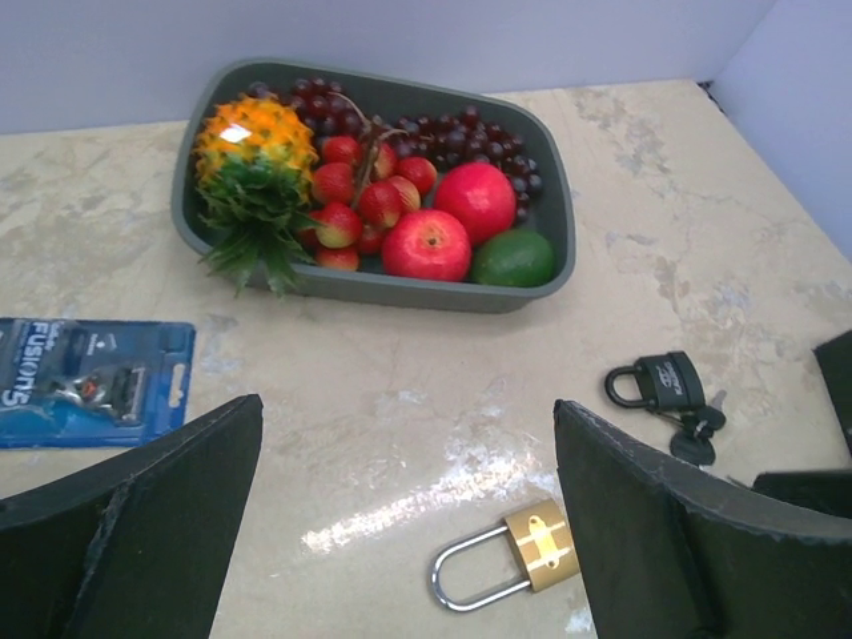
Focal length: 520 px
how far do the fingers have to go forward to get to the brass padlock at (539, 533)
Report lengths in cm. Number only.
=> 6
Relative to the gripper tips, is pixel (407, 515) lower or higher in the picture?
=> lower
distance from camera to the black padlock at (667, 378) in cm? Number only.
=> 48
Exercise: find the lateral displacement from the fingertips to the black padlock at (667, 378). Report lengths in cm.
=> 22 right
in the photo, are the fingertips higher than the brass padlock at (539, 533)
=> yes
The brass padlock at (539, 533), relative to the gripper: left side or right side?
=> right
